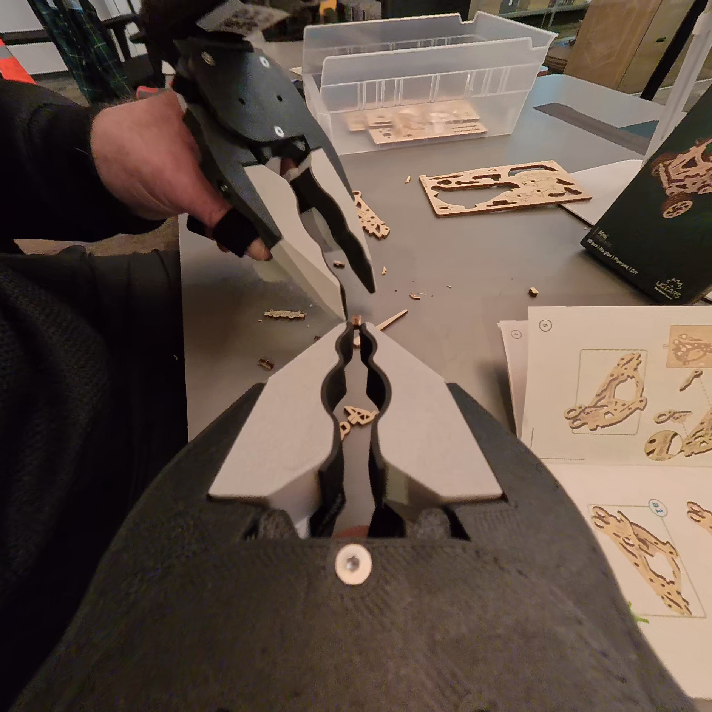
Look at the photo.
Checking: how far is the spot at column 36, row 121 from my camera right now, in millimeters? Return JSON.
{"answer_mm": 178}
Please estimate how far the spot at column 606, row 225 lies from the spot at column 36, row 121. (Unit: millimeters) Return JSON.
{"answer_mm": 405}
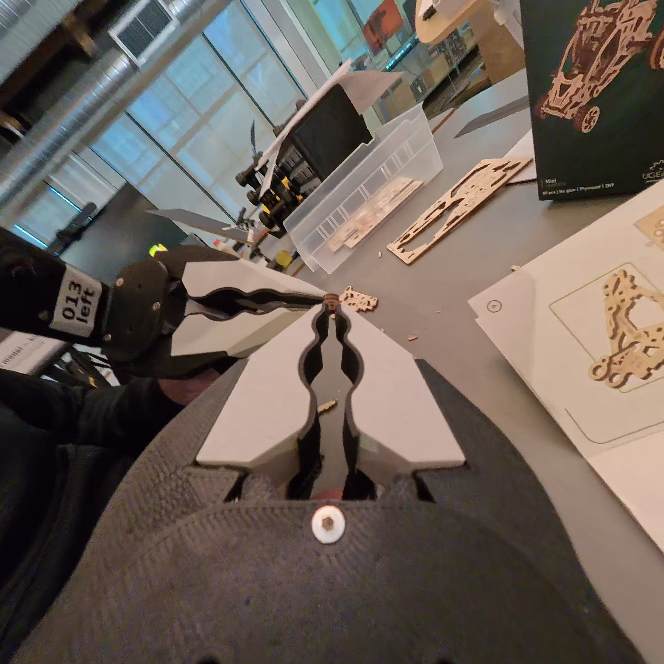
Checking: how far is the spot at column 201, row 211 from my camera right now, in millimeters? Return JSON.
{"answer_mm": 4549}
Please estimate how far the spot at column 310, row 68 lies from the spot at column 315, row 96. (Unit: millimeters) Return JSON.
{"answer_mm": 5062}
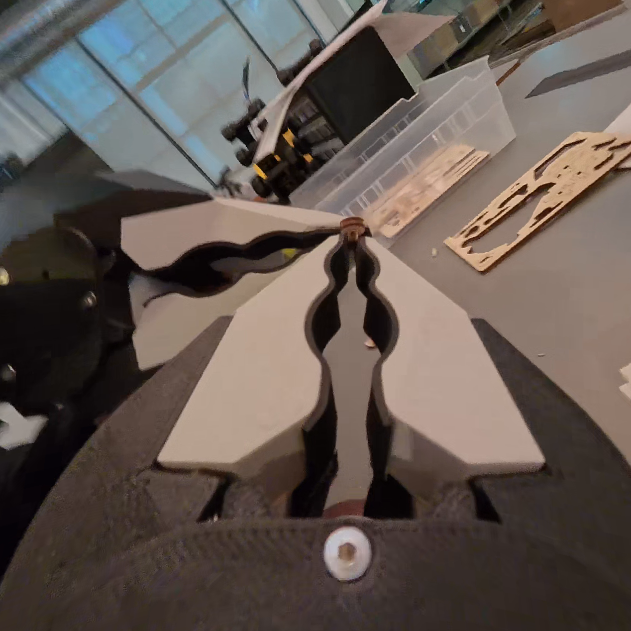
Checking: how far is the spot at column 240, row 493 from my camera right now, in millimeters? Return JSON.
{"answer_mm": 63}
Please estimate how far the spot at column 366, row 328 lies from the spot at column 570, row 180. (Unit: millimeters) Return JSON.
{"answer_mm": 309}
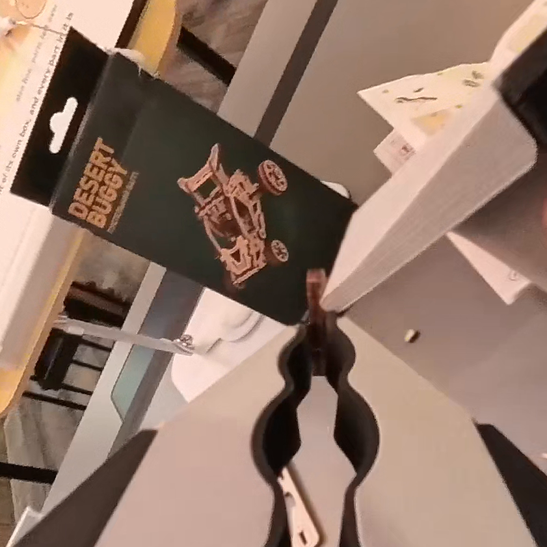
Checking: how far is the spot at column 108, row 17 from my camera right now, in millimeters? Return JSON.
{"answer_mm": 358}
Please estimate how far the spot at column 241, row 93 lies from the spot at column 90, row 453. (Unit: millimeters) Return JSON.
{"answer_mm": 475}
